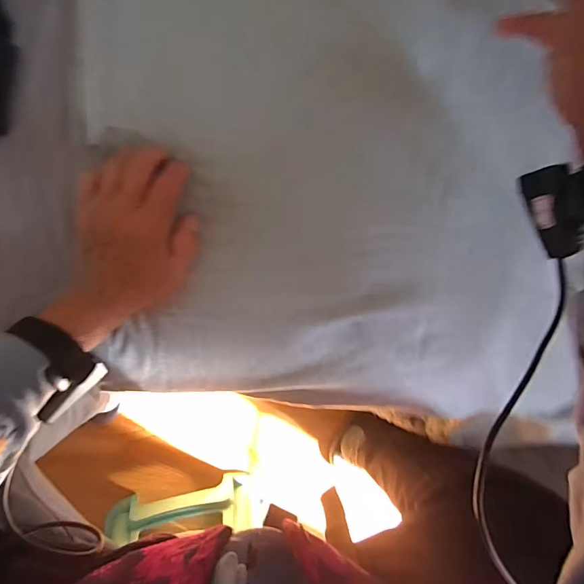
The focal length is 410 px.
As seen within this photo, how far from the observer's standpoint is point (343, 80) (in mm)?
372

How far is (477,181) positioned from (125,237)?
310 millimetres

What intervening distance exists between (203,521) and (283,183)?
0.569 meters

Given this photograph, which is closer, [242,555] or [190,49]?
[242,555]

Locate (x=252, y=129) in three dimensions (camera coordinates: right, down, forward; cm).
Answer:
(-3.6, -14.0, 36.6)

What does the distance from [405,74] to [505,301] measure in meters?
0.221

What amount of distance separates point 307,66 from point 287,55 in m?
0.020

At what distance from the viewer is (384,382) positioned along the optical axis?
403mm

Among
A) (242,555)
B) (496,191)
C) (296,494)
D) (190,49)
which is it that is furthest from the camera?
(296,494)

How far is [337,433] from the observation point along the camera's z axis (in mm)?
800

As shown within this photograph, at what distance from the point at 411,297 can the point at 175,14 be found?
31.3 centimetres

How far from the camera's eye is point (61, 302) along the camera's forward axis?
31.8 centimetres

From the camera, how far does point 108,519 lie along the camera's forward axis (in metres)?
0.716

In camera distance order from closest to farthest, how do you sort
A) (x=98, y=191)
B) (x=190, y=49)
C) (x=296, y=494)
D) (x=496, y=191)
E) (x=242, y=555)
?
(x=242, y=555), (x=98, y=191), (x=190, y=49), (x=496, y=191), (x=296, y=494)

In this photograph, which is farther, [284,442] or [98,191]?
[284,442]

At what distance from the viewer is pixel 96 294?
325 mm

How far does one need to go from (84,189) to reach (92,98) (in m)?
0.075

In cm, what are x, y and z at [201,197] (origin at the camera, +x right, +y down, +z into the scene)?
(-8.0, -8.1, 35.4)

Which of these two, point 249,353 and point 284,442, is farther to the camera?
point 284,442

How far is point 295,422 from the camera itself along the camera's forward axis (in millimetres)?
811

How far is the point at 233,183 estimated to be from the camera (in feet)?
1.185

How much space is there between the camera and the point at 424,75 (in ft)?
1.255

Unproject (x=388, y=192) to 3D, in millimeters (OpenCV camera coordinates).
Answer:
(82, -86, 385)
